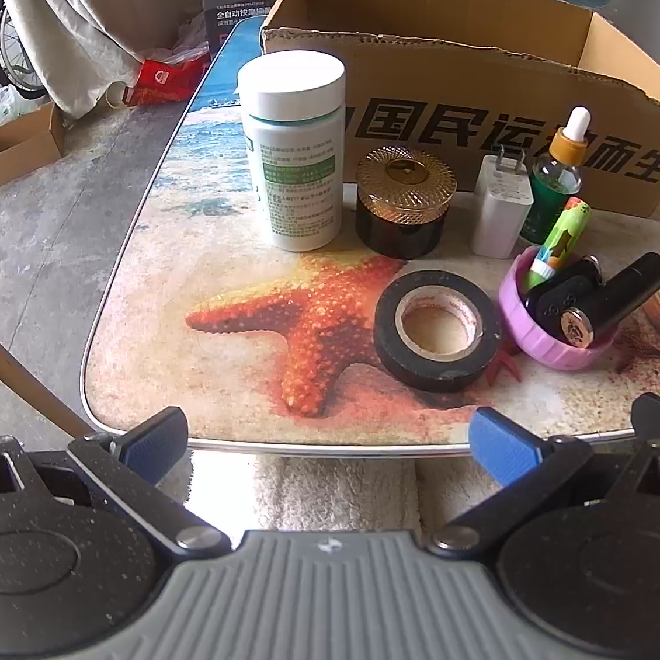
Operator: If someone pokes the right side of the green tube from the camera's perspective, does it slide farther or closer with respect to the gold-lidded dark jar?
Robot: closer
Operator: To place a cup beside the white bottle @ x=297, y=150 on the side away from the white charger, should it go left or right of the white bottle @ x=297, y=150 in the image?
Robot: left
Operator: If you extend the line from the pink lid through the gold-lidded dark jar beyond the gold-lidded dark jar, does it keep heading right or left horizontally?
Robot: left
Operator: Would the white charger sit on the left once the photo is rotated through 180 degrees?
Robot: yes
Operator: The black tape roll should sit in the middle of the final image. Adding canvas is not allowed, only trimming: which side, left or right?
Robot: left
